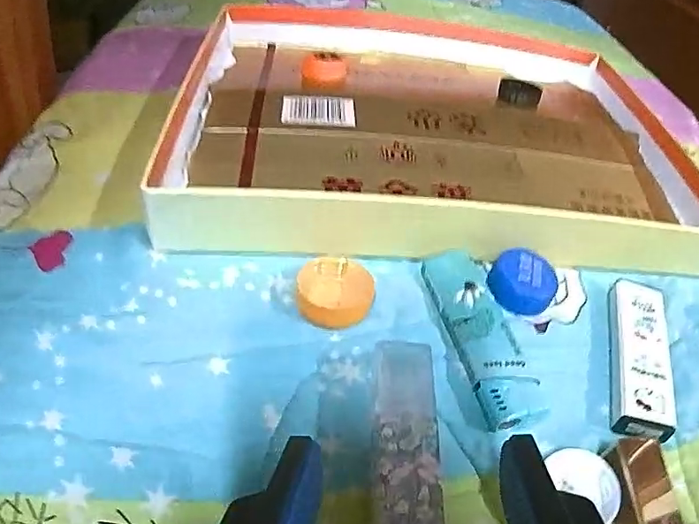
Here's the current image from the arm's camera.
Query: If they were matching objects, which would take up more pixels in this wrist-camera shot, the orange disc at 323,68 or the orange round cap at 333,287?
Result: The orange round cap.
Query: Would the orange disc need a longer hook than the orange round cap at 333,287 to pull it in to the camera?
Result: Yes.
